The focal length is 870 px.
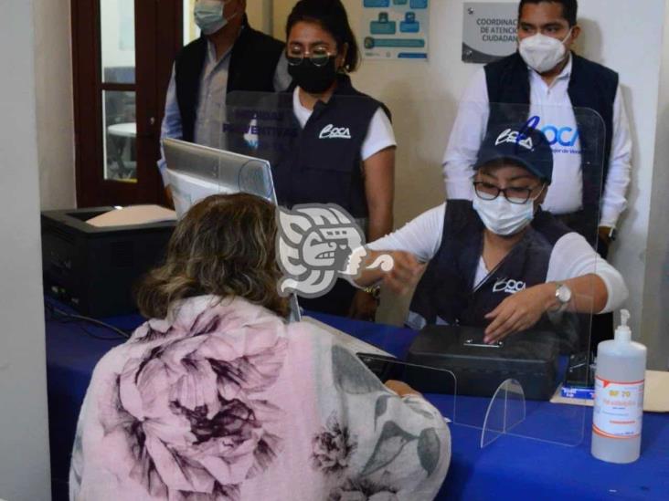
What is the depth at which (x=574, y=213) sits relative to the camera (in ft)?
5.10

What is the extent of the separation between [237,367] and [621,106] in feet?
7.17

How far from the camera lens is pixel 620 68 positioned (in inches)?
122

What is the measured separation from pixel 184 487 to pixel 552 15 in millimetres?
2182

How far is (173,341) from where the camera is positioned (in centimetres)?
131

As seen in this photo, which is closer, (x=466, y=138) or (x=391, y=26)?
(x=466, y=138)

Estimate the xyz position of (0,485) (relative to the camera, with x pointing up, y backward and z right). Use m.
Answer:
(-0.45, -1.65, -0.64)

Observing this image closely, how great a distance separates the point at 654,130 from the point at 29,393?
7.66 feet

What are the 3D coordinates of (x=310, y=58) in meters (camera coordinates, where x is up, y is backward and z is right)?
(0.53, -2.41, -0.07)

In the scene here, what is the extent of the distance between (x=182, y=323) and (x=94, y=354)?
0.65 metres

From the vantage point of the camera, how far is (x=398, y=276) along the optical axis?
69.7 inches

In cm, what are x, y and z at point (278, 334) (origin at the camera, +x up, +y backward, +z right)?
(-12, -127, -8)

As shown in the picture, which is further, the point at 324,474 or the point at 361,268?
the point at 361,268

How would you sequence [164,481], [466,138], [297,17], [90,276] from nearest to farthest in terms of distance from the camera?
[164,481]
[466,138]
[90,276]
[297,17]

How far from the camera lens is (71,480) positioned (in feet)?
4.71

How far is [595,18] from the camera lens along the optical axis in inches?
123

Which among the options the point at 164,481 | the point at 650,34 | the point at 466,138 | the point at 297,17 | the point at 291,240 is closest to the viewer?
the point at 164,481

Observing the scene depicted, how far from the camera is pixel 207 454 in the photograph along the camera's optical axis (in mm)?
1239

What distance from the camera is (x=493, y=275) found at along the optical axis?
65.2 inches

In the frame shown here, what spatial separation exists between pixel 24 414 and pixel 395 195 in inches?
35.1

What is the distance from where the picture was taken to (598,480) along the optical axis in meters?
1.34

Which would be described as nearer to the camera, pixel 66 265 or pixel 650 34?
pixel 66 265

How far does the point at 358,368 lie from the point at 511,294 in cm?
45
